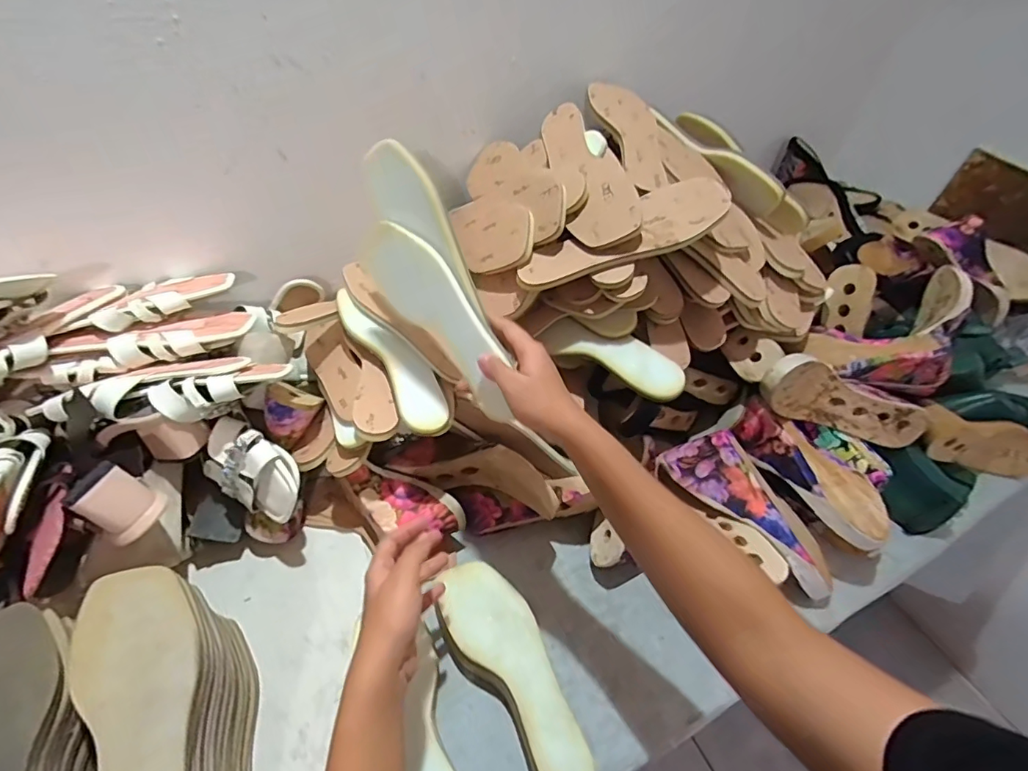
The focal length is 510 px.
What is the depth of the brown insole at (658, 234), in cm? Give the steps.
Endpoints: (517, 273), (730, 197)
True size ≈ 24.8 cm
Size in the image = √((730 - 517)² + (273 - 197)²) = 226 px
Depth = focal length · true size / size in the image = 510 · 24.8 / 226 = 56.0 cm
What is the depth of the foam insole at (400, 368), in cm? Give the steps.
Endpoints: (343, 288), (433, 435)
True size ≈ 20.1 cm
Size in the image = √((433 - 343)² + (435 - 288)²) = 172 px
Depth = focal length · true size / size in the image = 510 · 20.1 / 172 = 59.6 cm
